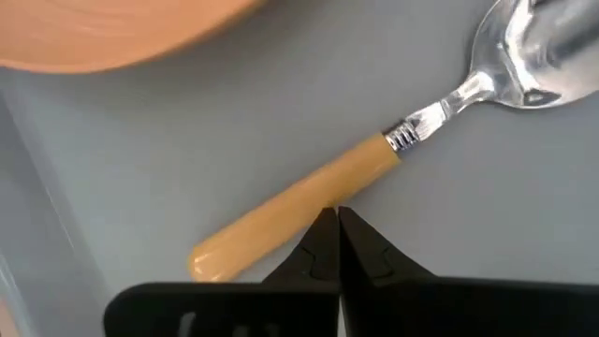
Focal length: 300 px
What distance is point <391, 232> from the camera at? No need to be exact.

The depth is 119 mm.

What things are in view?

Spoon, orange round-edged object, grey surface, black gripper

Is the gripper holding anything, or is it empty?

It looks empty

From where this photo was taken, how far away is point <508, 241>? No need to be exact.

I'd estimate 110 mm.

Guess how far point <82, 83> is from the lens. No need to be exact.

The camera is 143 mm from point <82, 83>.

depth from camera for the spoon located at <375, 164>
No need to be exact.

I'd say 112 mm.

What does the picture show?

A metal spoon with a light wooden handle lies on a grey surface, with part of an orange object at the top left and a black gripper at the bottom.

